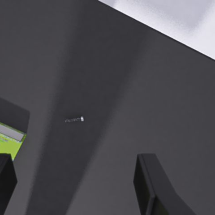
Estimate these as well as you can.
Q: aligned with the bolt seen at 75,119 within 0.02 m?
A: no
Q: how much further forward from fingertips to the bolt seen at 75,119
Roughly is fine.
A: 0.11 m
